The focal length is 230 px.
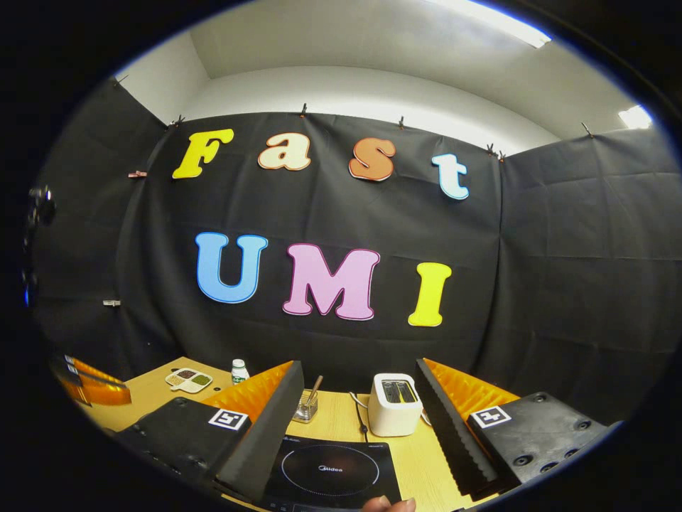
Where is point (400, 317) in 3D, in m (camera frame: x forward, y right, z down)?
(0.902, 0.246, 0.292)

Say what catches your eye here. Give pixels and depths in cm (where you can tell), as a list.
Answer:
- toaster [393, 405]: 44.1 cm
- cooktop [329, 469]

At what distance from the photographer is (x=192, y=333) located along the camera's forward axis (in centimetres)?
81.7

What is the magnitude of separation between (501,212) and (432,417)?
130.5 centimetres

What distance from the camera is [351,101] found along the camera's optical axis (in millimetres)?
1091

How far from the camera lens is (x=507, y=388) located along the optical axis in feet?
2.163

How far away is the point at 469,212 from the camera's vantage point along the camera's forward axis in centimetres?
98.1

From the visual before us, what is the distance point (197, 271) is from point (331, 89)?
139.5 centimetres

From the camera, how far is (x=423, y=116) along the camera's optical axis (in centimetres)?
111.2

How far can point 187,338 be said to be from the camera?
800 millimetres

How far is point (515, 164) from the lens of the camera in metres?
0.961

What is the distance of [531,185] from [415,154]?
26.30 inches

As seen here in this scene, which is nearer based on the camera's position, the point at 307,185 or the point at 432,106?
the point at 307,185

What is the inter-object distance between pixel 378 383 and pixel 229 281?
71.4cm

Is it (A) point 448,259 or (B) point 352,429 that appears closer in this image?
(B) point 352,429

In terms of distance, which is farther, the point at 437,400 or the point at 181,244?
the point at 181,244

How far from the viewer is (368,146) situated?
996mm

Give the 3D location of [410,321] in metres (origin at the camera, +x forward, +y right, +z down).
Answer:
(0.901, 0.294, 0.317)
